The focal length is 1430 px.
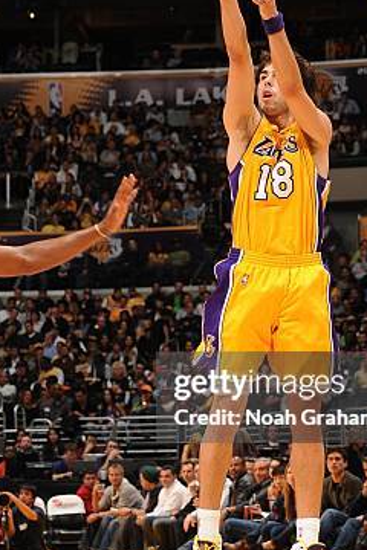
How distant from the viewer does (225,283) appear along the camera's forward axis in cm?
732

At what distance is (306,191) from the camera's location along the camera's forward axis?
727 cm

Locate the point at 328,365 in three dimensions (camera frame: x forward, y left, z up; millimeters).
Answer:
(7130, -720, -454)

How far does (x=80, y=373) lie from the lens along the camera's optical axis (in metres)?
25.8

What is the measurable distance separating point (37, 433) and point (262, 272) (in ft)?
57.2

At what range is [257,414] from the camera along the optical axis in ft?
65.7

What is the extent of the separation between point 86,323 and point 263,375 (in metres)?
9.45

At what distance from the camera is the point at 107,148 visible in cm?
3364

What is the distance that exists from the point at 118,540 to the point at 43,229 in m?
11.9

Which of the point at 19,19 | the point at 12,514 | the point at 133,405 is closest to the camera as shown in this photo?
the point at 12,514

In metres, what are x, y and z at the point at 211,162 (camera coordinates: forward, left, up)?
(32.76, -0.65, 2.58)

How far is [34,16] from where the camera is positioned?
38930 mm

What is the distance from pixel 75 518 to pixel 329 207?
13217 millimetres

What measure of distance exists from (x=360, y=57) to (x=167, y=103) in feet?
16.3

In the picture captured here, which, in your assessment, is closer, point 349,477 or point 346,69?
point 349,477

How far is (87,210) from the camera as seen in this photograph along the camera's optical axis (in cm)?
3095

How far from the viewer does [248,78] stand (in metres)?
7.33

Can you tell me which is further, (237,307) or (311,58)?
(311,58)

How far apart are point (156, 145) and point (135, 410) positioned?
10958mm

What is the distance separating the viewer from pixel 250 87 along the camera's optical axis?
7.36m

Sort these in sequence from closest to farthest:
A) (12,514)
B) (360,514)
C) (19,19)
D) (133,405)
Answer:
(360,514)
(12,514)
(133,405)
(19,19)

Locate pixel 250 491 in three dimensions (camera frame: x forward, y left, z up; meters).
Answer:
(17.39, -0.81, -2.62)

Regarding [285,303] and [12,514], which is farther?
[12,514]
